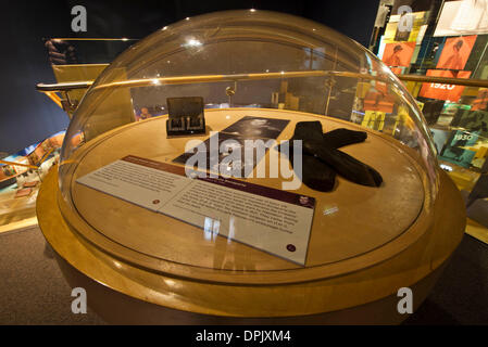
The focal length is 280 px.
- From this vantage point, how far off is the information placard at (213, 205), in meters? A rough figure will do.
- 0.64 meters from the camera.
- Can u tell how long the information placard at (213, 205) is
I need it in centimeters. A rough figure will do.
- 55 centimeters, roughly.
